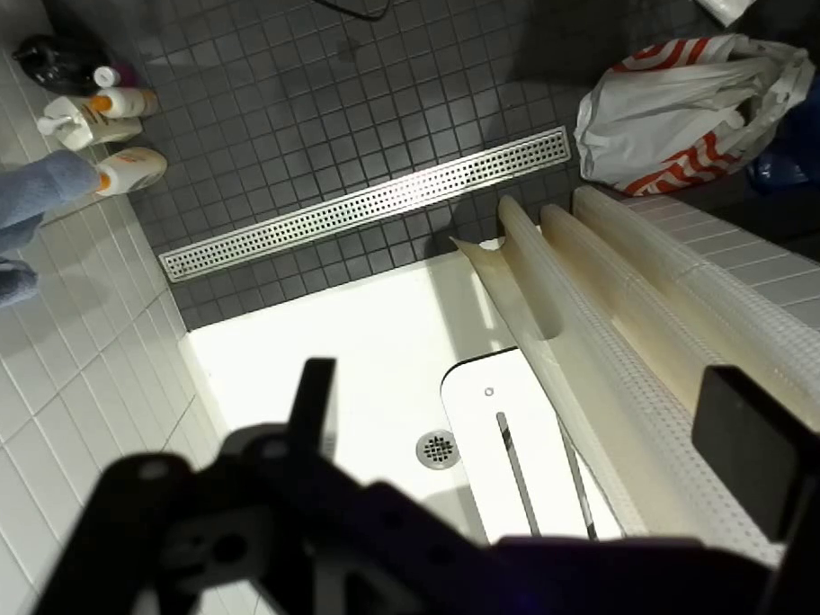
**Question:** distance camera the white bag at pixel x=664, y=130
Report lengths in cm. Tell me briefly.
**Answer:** 138 centimeters, roughly.

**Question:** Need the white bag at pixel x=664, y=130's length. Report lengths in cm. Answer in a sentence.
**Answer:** I'd put the white bag at pixel x=664, y=130 at 49 centimeters.

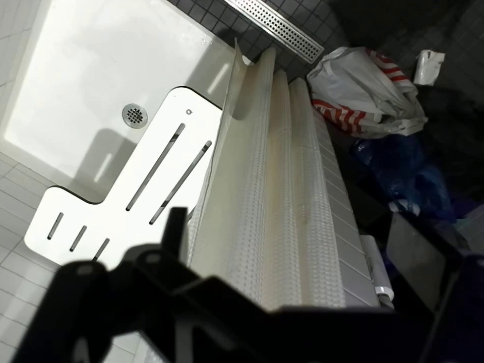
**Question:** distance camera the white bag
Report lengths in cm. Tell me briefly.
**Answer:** 140 centimeters, roughly.

